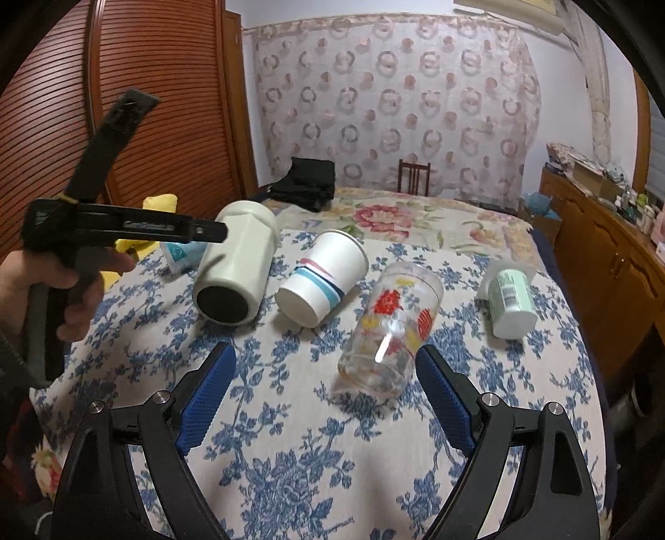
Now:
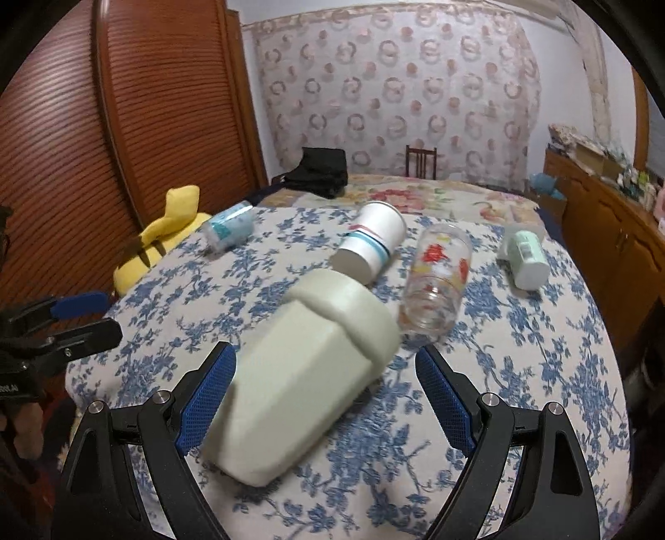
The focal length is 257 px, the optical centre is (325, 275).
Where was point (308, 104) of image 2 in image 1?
[303, 113]
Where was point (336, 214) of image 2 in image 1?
[301, 237]
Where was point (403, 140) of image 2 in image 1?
[396, 154]
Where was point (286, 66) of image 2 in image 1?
[283, 73]
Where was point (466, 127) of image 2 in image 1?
[462, 143]
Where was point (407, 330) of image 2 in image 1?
[350, 387]
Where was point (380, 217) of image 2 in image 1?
[334, 251]
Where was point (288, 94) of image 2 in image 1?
[283, 102]
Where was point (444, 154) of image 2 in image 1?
[438, 170]
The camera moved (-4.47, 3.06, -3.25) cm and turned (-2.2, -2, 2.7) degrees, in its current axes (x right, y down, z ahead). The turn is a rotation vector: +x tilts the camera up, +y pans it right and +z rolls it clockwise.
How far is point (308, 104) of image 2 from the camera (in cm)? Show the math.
Match in image 1: (303, 113)
Lens distortion: too large to triangulate
Depth by eye ≈ 174.8 cm
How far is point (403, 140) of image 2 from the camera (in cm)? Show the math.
Match in image 1: (396, 154)
Lens distortion: too large to triangulate
Depth by eye ≈ 172.0 cm
